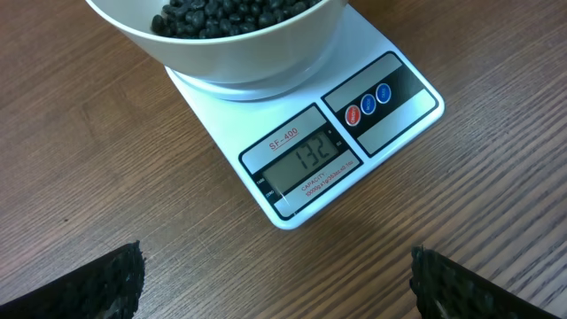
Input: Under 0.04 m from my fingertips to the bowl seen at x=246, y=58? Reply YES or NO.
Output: NO
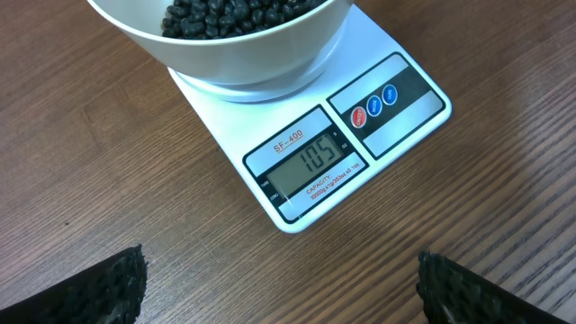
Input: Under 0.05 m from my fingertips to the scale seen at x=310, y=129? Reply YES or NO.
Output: NO
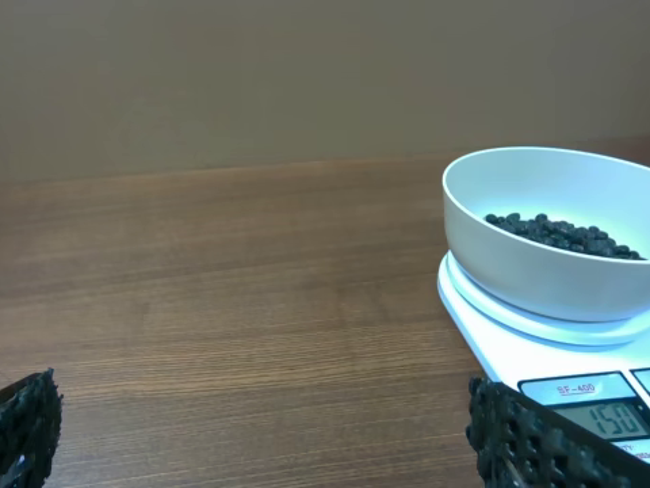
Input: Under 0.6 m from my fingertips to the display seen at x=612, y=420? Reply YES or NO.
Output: YES
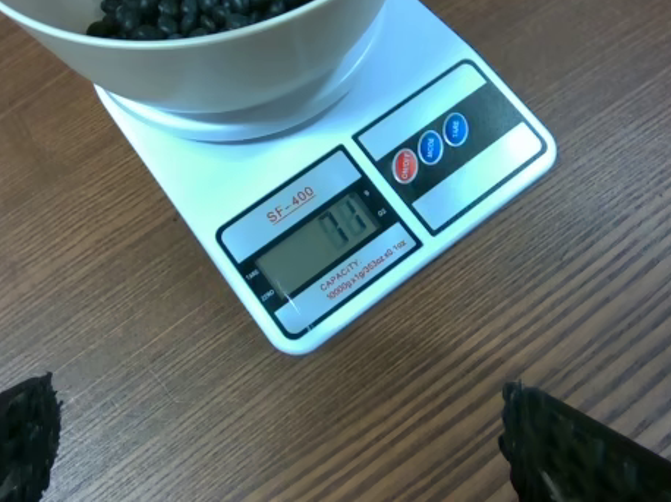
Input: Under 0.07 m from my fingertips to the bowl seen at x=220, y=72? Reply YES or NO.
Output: NO
